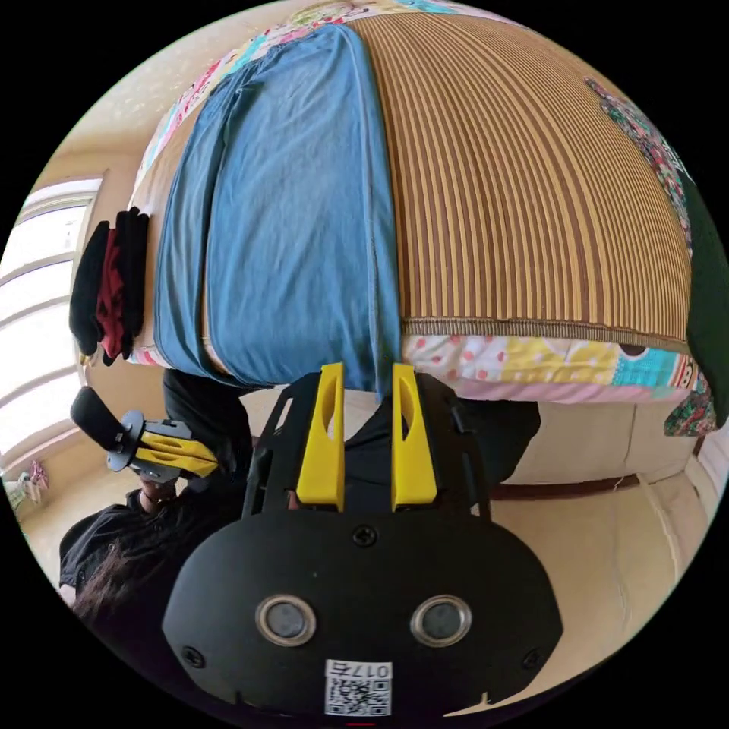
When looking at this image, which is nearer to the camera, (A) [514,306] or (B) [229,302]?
(A) [514,306]

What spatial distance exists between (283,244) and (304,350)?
0.371 feet

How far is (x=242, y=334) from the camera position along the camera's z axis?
0.773ft

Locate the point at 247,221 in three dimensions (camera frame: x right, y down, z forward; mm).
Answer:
(-142, -179, 195)

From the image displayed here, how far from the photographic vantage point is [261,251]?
198mm

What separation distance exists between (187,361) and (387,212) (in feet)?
1.363

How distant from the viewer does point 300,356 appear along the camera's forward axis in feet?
0.715

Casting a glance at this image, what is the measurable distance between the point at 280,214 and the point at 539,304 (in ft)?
0.846

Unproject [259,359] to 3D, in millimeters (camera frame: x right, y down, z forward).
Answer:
(-131, -16, 243)

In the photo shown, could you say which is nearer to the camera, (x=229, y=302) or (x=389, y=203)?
(x=389, y=203)

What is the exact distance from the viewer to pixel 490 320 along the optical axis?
0.492 feet

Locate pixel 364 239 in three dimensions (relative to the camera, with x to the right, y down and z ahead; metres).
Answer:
(-0.003, -0.112, 0.162)

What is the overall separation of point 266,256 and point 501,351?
0.247 m

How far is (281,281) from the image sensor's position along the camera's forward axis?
19.8 centimetres

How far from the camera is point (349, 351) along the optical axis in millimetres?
196

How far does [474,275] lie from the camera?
14.4 cm

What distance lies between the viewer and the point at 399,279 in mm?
166

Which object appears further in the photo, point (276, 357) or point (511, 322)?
point (276, 357)

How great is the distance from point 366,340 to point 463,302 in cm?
8.7

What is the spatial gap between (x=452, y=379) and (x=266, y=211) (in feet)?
0.869

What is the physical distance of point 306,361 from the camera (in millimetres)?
219
